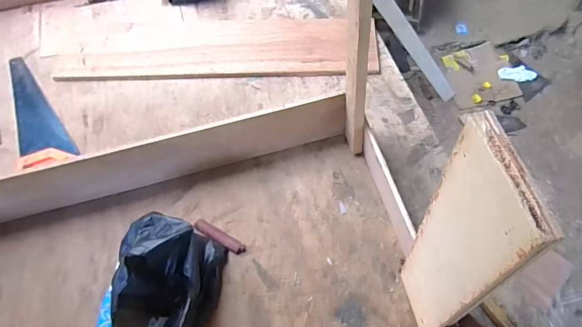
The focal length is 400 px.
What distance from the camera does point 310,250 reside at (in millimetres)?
725

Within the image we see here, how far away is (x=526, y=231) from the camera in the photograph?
25.4 cm

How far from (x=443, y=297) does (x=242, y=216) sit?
42.1 cm

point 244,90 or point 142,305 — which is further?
point 244,90

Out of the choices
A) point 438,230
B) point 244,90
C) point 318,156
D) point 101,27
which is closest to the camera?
point 438,230

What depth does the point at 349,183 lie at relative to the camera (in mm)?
789

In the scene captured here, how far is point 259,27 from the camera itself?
1.038m

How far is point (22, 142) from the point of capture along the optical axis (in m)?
0.924

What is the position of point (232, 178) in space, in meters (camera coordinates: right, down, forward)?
(-0.109, 0.030, 0.826)

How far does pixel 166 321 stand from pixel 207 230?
181mm

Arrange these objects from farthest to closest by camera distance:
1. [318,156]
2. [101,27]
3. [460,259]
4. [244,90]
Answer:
1. [101,27]
2. [244,90]
3. [318,156]
4. [460,259]

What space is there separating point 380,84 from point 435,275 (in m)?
0.534

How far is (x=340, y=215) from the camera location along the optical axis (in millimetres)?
755

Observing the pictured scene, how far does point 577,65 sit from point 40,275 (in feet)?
7.115

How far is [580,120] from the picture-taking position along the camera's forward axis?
5.228 feet

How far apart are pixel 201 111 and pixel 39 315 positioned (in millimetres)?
469

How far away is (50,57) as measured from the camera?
104.4 cm

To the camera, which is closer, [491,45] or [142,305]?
[142,305]

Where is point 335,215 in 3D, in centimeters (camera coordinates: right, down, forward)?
(8.9, 10.0, 75.5)

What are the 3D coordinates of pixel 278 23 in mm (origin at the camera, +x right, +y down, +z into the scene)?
(-24, -353, 1046)

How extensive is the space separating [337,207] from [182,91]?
45.3cm

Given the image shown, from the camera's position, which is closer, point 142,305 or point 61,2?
point 142,305

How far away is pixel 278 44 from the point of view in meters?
0.992
